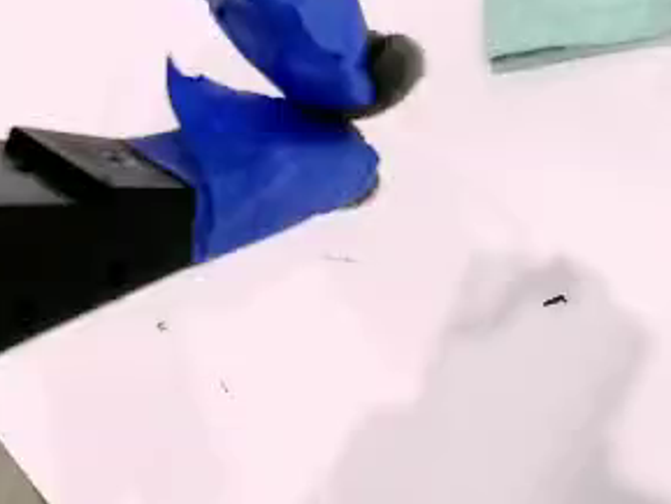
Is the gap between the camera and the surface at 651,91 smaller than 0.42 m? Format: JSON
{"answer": true}
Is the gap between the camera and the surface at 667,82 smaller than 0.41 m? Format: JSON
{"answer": true}
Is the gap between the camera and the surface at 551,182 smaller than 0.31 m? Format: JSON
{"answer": true}
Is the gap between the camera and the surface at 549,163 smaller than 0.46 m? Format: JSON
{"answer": true}
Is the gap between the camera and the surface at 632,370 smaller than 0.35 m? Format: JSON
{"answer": true}
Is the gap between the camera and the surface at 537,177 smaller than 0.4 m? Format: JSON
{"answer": true}
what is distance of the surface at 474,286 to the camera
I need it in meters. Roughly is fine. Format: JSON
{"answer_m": 0.20}
